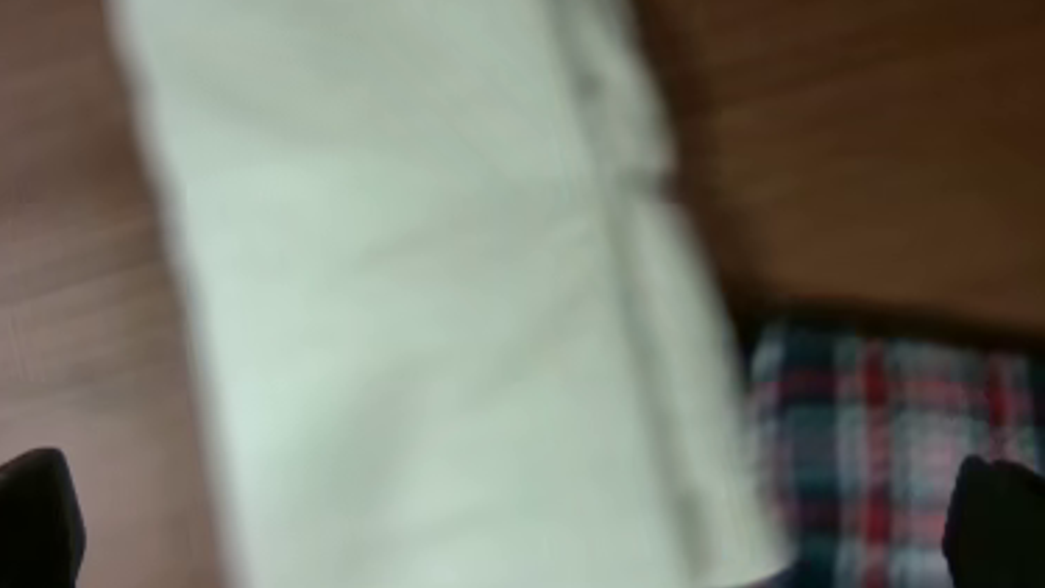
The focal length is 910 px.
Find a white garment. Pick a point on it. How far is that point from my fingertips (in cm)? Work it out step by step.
Where the fingertips would meet: pixel (533, 499), depth ≈ 9.5 cm
White garment: pixel (491, 508), depth ≈ 28.8 cm
Forward = object depth - fingertip depth = 28.8 - 9.5 = 19.3 cm
Right of the fingertips ≈ -1.4 cm
Down from the fingertips ≈ 7.4 cm
Distance = √(forward² + right² + down²) = √(19.3² + (-1.4)² + 7.4²) = 20.7 cm
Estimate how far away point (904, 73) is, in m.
0.329
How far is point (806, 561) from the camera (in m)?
0.284
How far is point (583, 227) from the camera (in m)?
0.298
